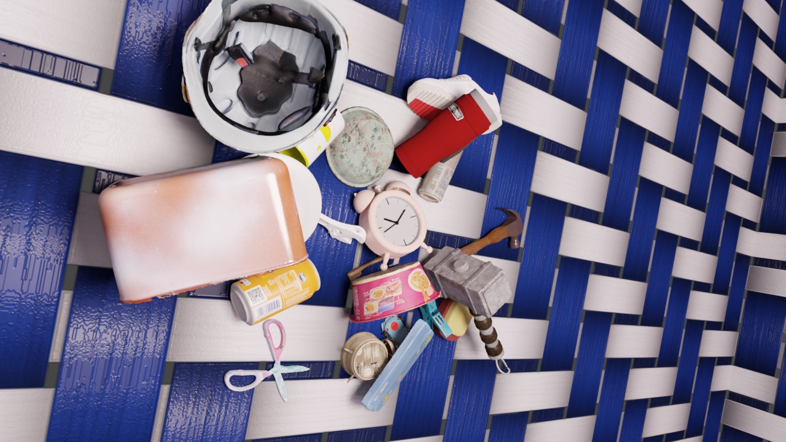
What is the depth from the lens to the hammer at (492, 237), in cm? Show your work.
Edge pixels: (421, 261), (519, 245)
Physical span across the view: about 23.3 cm
Span in the image = sqrt((519 - 421)^2 + (261 - 245)^2) = 99 px
Focal length: about 560 px
Distance from the camera = focal length * physical span / span in the image = 560 * 23.3 / 99 = 131.8 cm
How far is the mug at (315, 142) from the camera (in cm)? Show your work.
Edge pixels: (283, 154), (340, 113)
Physical span across the view: about 12.3 cm
Span in the image = sqrt((340 - 283)^2 + (154 - 113)^2) = 70 px
Distance from the camera = focal length * physical span / span in the image = 560 * 12.3 / 70 = 98.4 cm
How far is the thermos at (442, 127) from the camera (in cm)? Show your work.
Edge pixels: (399, 160), (496, 100)
Physical span across the view: about 23.0 cm
Span in the image = sqrt((496 - 399)^2 + (160 - 100)^2) = 114 px
Distance from the camera = focal length * physical span / span in the image = 560 * 23.0 / 114 = 113.0 cm
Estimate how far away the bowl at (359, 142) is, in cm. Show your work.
Edge pixels: (359, 106), (359, 188)
Physical span across the view: about 15.7 cm
Span in the image = 188 - 106 = 82 px
Distance from the camera = focal length * physical span / span in the image = 560 * 15.7 / 82 = 107.2 cm
